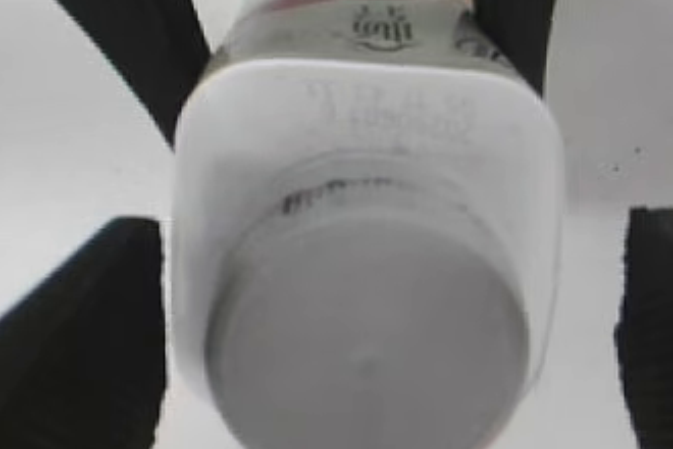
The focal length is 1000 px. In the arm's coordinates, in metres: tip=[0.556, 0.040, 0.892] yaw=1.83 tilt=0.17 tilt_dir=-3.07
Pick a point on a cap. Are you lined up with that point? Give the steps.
Cap: at (364, 364)
Going straight down, the gripper lands at: (399, 291)
Gap right in the image ≈ -0.004 m
Gap up in the image ≈ -0.004 m
Image right, in the arm's axes = (cos(yaw), sin(yaw)) = (cos(1.83), sin(1.83)) = (-0.256, 0.967)
Image up, in the arm's axes = (-sin(yaw), cos(yaw)) = (-0.967, -0.256)
Move = gap right × image right + gap up × image up = -0.004 × (-0.256, 0.967) + (-0.004) × (-0.967, -0.256) = (0.005, -0.003) m
New position = tip + move = (0.556, 0.040) + (0.005, -0.003) = (0.561, 0.037) m
Distance to move = √(0.005² + (-0.003)²) = 0.006 m
Lined up (within 0.02 m)? 0.006 < 0.02, so yes
